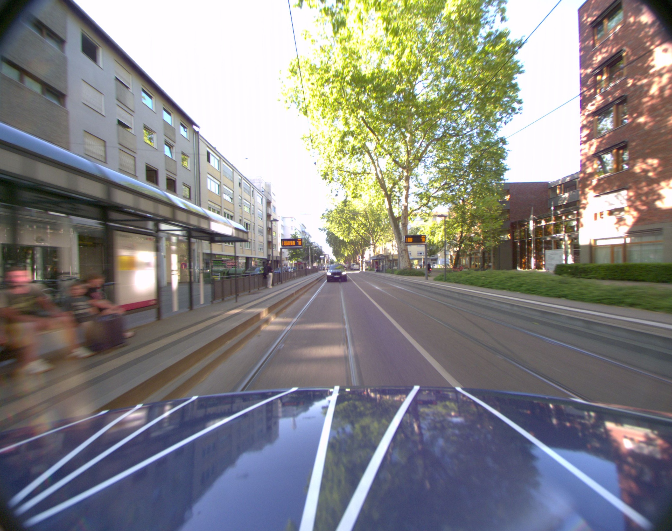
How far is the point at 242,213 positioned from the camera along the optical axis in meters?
33.4

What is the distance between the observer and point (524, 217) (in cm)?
3614

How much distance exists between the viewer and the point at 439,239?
35.3 m

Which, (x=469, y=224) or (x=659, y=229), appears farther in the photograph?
(x=469, y=224)

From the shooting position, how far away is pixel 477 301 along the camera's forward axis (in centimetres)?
843

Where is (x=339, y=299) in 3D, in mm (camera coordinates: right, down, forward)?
(100, 1544, 11763)

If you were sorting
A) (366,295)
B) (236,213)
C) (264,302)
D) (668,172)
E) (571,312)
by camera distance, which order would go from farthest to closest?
(236,213)
(668,172)
(366,295)
(264,302)
(571,312)

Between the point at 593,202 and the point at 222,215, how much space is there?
3391 cm

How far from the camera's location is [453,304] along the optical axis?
31.0 ft

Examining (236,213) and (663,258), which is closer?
(663,258)

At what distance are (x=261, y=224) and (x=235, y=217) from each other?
36.7 feet

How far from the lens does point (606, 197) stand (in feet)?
54.3

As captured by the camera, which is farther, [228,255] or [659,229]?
[228,255]

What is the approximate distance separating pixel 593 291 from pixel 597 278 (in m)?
12.3

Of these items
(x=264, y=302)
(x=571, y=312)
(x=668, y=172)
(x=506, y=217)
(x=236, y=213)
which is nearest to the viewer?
(x=571, y=312)

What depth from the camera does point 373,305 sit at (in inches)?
375

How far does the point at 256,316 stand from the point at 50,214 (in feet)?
13.8

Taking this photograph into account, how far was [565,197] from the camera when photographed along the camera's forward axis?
33574mm

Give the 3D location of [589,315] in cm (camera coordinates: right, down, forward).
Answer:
(611, 116, 571)

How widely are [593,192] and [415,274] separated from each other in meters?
14.8

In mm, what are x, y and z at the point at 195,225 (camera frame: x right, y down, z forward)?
(-3204, -969, 5330)

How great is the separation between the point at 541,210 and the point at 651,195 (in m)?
25.5

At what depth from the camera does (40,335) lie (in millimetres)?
3019
